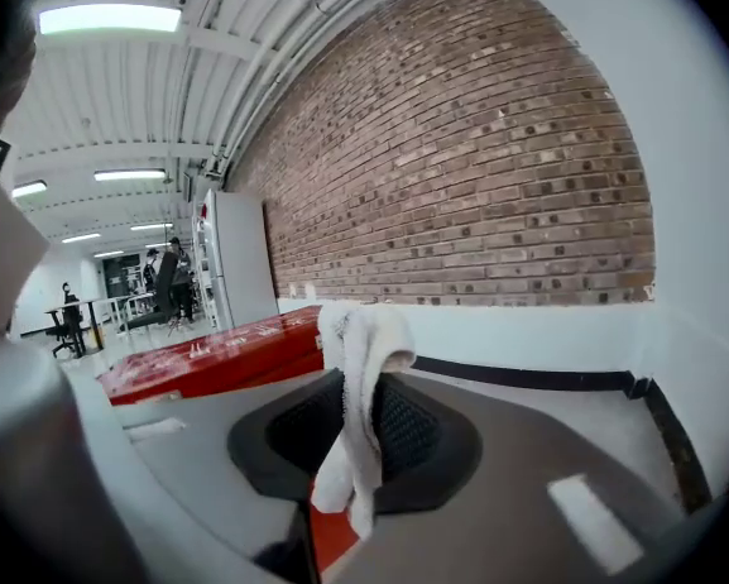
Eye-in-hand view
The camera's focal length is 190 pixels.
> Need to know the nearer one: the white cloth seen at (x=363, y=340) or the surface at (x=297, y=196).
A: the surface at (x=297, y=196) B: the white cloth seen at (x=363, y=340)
B
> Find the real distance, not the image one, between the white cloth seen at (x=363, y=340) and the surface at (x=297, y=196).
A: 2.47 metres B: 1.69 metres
B
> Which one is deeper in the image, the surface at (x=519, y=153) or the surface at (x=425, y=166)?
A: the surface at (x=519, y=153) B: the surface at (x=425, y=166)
B
